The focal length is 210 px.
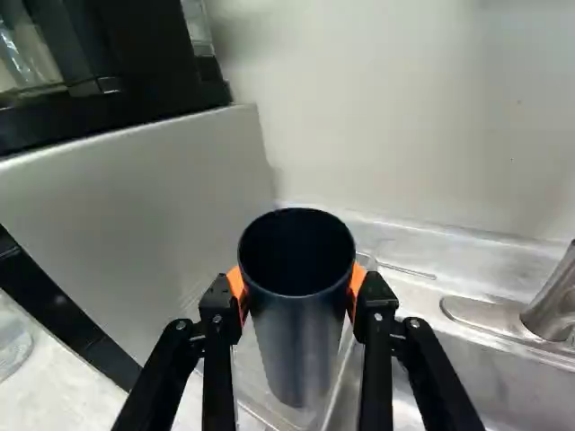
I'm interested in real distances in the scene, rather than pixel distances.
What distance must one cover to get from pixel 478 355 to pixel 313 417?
266 mm

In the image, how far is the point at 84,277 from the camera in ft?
0.67

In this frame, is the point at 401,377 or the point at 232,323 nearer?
the point at 232,323

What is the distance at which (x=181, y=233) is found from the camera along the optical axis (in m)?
0.29

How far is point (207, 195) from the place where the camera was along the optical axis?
31.8cm

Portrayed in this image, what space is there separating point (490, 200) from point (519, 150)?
8.3 centimetres

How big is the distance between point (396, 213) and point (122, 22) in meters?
0.48

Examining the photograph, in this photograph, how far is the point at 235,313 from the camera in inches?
5.06

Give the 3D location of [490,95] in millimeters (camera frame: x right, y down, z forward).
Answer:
(267, -175, 286)

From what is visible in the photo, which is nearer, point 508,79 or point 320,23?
point 508,79

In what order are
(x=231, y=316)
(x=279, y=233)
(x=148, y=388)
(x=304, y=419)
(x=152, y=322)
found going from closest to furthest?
(x=148, y=388) → (x=231, y=316) → (x=279, y=233) → (x=304, y=419) → (x=152, y=322)

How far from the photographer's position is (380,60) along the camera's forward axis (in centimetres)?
32.2

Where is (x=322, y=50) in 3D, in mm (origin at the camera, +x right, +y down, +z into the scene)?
(43, -285, 350)

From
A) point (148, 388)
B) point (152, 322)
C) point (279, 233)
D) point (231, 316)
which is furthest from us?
point (152, 322)

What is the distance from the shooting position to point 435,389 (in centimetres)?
8.8

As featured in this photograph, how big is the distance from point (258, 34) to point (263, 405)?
0.58 m

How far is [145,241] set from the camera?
0.829 feet

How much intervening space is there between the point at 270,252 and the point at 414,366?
0.361 feet

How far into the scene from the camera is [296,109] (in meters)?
0.42

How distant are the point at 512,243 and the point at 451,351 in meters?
0.20

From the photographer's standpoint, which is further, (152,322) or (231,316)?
(152,322)

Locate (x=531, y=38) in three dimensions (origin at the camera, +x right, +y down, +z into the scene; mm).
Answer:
(284, -224, 241)

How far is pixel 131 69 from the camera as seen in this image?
0.23 m
